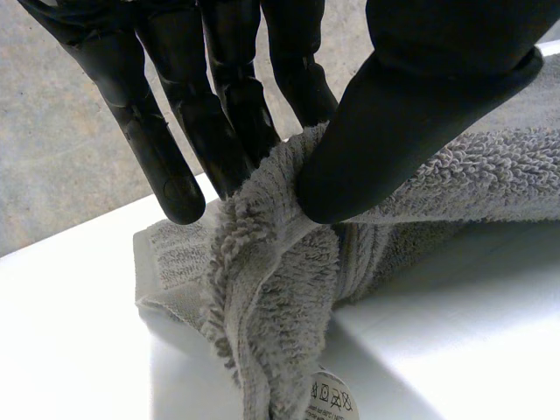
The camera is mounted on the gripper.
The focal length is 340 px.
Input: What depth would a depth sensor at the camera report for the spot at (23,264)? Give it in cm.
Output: The spot at (23,264) sits about 48.8 centimetres away.
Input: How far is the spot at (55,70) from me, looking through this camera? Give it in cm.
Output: Estimated at 53.0 centimetres.
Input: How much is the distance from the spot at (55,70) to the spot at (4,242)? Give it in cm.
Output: Just about 29.2 centimetres.
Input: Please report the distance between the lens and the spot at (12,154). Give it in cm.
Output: It's roughly 53.6 centimetres from the lens.
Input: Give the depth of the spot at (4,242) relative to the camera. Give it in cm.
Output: That's 55.9 centimetres.
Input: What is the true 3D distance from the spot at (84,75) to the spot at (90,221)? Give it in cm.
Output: Roughly 23.9 centimetres in a straight line.
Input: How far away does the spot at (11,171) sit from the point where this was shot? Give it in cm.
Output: About 54.1 centimetres.
